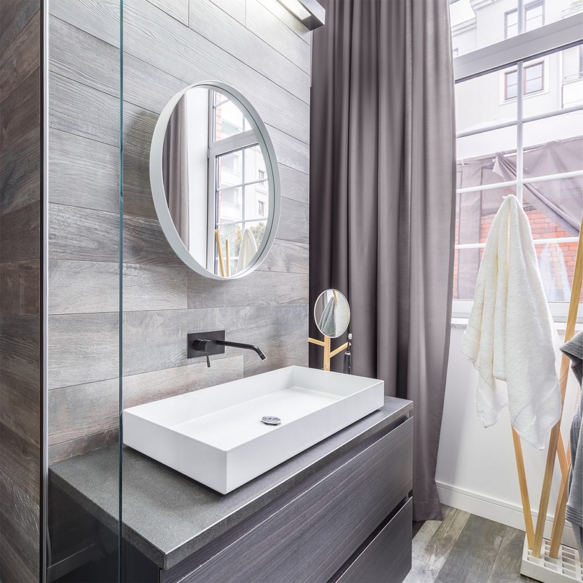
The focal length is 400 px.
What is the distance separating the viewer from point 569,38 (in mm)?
1568

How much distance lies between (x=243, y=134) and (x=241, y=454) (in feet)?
3.41

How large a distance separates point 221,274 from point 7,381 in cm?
65

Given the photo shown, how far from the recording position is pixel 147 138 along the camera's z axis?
43.1 inches

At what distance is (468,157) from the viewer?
6.12ft

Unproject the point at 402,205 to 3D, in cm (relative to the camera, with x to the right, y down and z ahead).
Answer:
(50, -39, 181)

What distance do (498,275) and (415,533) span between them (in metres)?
1.13

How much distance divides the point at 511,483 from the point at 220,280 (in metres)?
1.49

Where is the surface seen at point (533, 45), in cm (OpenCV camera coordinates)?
(101, -102, 165)

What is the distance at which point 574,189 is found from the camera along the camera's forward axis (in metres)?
1.61

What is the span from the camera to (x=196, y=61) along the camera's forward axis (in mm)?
1224

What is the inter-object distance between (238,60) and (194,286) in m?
0.80

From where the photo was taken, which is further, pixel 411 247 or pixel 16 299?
pixel 411 247

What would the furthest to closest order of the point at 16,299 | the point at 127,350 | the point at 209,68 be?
the point at 209,68
the point at 127,350
the point at 16,299

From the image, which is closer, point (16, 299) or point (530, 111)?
point (16, 299)

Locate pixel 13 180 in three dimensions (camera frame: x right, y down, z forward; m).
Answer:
(-0.49, -0.20, 0.70)

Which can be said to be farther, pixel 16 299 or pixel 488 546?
pixel 488 546

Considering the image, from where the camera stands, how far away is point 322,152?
6.63ft

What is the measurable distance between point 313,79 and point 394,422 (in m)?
1.72

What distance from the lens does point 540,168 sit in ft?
5.55

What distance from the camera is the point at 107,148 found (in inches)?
24.9

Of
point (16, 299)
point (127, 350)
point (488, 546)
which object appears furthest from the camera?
point (488, 546)

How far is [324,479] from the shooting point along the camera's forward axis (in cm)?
91
